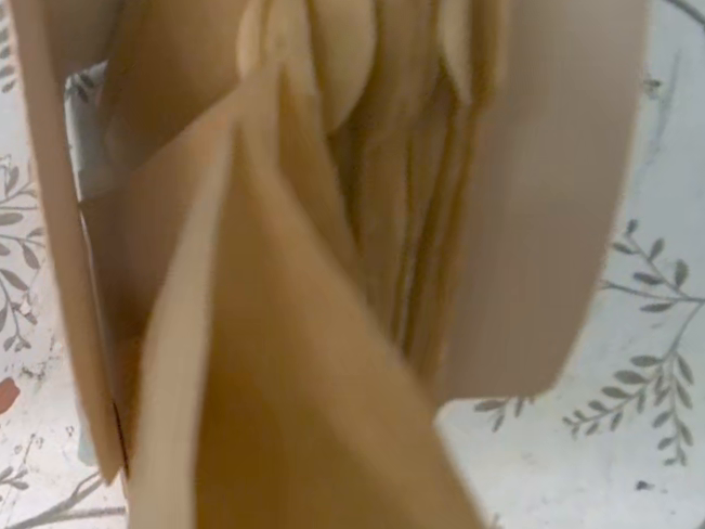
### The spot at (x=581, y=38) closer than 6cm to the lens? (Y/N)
N

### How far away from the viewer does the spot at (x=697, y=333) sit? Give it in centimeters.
Somewhere near 20.3cm.

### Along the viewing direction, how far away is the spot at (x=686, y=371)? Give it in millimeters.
The depth is 202mm.

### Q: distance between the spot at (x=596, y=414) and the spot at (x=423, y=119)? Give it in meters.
Roughly 0.124m in a straight line.

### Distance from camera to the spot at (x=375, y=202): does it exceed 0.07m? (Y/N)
Y

